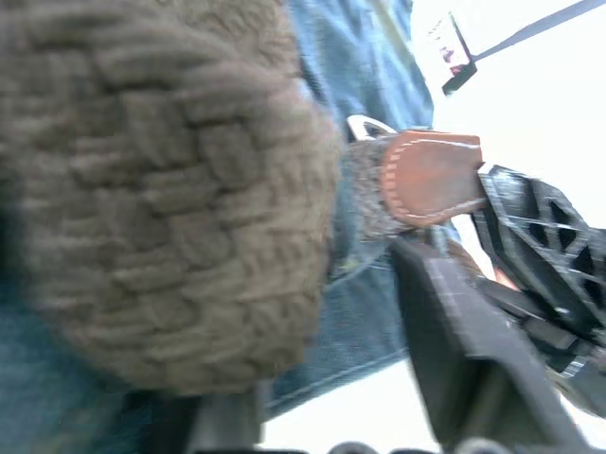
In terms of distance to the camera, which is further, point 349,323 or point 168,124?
point 349,323

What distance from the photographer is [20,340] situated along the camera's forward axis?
5.9 cm

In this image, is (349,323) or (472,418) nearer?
(472,418)

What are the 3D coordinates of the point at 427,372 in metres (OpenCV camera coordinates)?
(0.024, 0.028, 0.069)

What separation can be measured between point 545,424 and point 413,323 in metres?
0.028

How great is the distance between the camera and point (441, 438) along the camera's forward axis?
2.59 inches

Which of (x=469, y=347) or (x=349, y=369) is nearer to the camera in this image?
(x=469, y=347)

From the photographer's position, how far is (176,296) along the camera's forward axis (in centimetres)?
5.8

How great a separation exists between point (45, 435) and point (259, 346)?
0.127ft

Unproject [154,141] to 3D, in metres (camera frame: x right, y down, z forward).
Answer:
(-0.022, -0.012, 0.057)

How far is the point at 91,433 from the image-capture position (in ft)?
0.218

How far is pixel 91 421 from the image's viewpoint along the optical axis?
66 millimetres

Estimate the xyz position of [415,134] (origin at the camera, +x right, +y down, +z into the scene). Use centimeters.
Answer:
(3.6, -2.7, 11.3)

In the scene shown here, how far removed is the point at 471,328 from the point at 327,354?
7.0 centimetres

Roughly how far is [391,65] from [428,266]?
0.917 ft

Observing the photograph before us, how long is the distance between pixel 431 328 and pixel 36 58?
8.1 cm

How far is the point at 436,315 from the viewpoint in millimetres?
66

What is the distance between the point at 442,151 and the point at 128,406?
10.6cm

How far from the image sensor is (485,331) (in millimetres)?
62

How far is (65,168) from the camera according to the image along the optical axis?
0.058 m

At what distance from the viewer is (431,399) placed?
67mm
